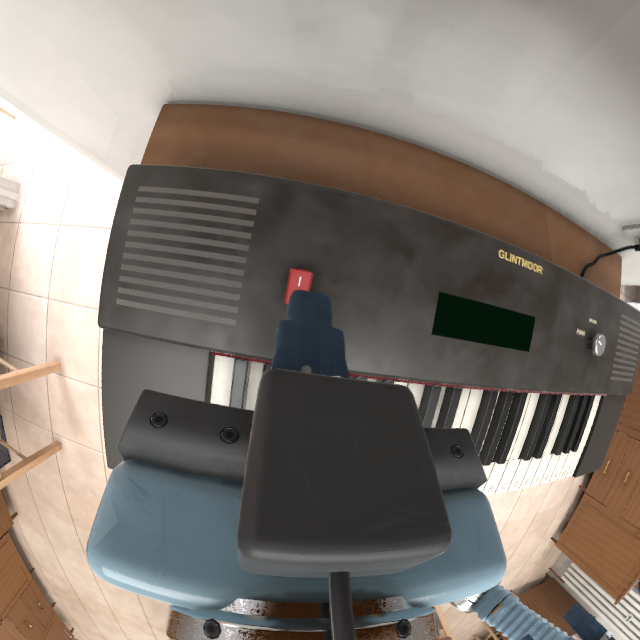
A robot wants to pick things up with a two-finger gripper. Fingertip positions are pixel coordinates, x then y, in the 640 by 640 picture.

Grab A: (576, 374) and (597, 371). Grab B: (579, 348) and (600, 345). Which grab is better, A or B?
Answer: B

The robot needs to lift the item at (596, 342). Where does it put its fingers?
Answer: [[587, 364], [593, 323]]

